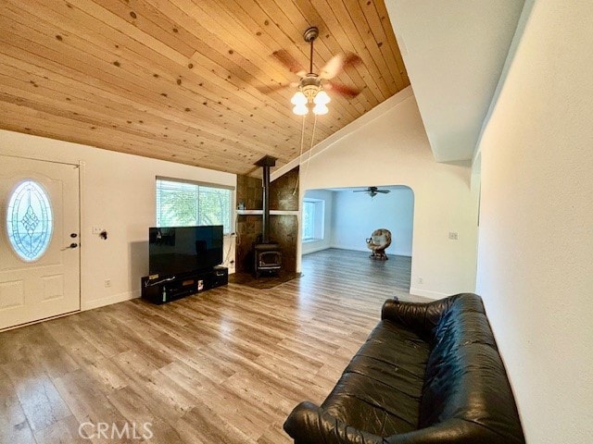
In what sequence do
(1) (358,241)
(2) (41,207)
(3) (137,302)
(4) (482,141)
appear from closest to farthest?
(4) (482,141)
(2) (41,207)
(3) (137,302)
(1) (358,241)

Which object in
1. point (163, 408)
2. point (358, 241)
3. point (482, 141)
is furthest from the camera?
point (358, 241)

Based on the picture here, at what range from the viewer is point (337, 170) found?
5145mm

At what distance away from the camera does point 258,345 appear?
107 inches

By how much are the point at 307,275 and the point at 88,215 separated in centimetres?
409

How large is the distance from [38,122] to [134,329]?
2577 millimetres

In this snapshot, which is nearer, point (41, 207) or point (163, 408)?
point (163, 408)

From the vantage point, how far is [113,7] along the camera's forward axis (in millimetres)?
1872

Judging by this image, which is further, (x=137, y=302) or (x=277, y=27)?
(x=137, y=302)

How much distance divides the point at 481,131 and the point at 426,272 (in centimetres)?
247

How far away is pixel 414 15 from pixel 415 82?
68 cm

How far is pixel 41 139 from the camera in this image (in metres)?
3.01

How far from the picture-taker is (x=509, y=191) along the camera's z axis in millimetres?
1321

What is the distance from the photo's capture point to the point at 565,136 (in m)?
0.66

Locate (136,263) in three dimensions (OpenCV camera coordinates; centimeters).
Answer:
(-259, 67, 405)

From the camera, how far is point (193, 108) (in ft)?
10.3

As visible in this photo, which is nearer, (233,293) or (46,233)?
(46,233)

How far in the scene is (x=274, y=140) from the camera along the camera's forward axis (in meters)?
4.52

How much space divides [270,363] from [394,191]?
7438 mm

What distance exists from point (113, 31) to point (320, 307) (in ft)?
12.6

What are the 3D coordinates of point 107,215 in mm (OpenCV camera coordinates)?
(-2773, -88, 3654)

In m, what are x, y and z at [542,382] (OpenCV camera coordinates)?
(0.74, 0.48, 0.75)

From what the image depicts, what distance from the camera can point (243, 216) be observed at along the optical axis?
5824 mm
